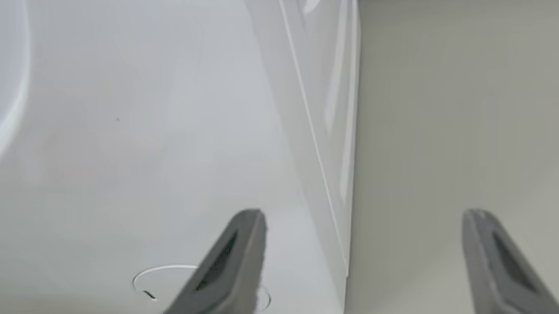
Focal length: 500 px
Give an estimate of the distance between point (x=286, y=266) and point (x=252, y=68). Measure in inches.
Answer: About 7.6 inches.
Range to point (x=385, y=138), in inches?
Answer: About 24.9 inches.
Which of point (x=107, y=11) and point (x=388, y=106) is at the front, depth-wise?
Answer: Point (x=107, y=11).
ok so point (x=286, y=266) and point (x=263, y=147), which one is further away from the camera in this shot
Answer: Point (x=286, y=266).
